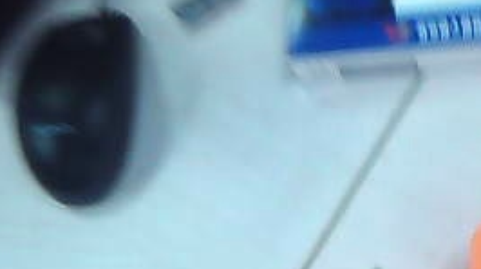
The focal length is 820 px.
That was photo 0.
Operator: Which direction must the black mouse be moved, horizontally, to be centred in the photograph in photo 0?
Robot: Right.
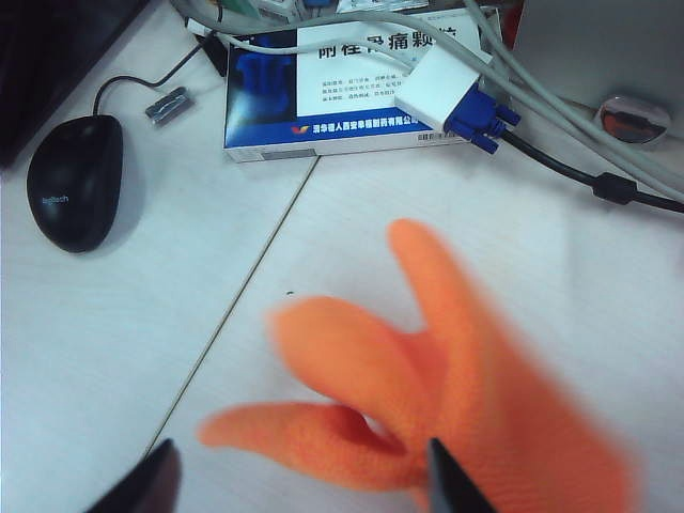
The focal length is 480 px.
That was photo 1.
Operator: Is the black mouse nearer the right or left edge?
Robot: Left.
